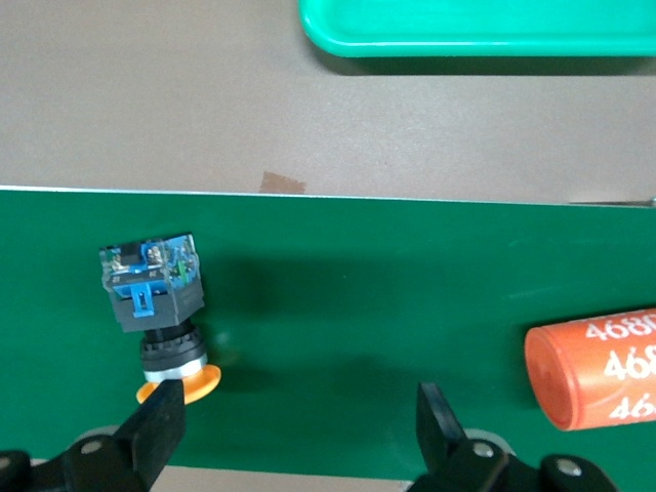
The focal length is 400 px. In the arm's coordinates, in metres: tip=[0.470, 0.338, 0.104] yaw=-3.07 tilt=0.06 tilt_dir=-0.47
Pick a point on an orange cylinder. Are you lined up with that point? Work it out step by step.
Orange cylinder: pixel (599, 365)
Where the gripper would land: (313, 357)
Error right in the picture ≈ 0.126 m
Error up in the picture ≈ 0.007 m, ignoring height (the point only appears below the landing spot because of the viewpoint)
Picture right, in the arm's axes = (cos(yaw), sin(yaw)) = (cos(-3.07), sin(-3.07)) = (-0.997, -0.072)
Picture up, in the arm's axes = (-sin(yaw), cos(yaw)) = (0.072, -0.997)
Move = error right * picture right + error up * picture up = 0.126 * (-0.997, -0.072) + 0.007 * (0.072, -0.997) = (-0.125, -0.016) m
Target = tip + move = (0.470, 0.338) + (-0.125, -0.016) = (0.345, 0.322) m
Distance to move = sqrt((-0.125)^2 + (-0.016)^2) = 0.126 m
Lined up (within 0.02 m)? 0.126 >= 0.02, so no
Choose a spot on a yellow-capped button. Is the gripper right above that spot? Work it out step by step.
Yellow-capped button: pixel (154, 292)
Where the gripper would land: (313, 357)
Error right in the picture ≈ -0.068 m
Error up in the picture ≈ 0.039 m
Picture right, in the arm's axes = (cos(yaw), sin(yaw)) = (cos(-3.07), sin(-3.07)) = (-0.997, -0.072)
Picture up, in the arm's axes = (-sin(yaw), cos(yaw)) = (0.072, -0.997)
Move = error right * picture right + error up * picture up = -0.068 * (-0.997, -0.072) + 0.039 * (0.072, -0.997) = (0.071, -0.034) m
Target = tip + move = (0.470, 0.338) + (0.071, -0.034) = (0.541, 0.304) m
Distance to move = sqrt(0.071^2 + (-0.034)^2) = 0.079 m
Lined up (within 0.02 m)? 0.079 >= 0.02, so no
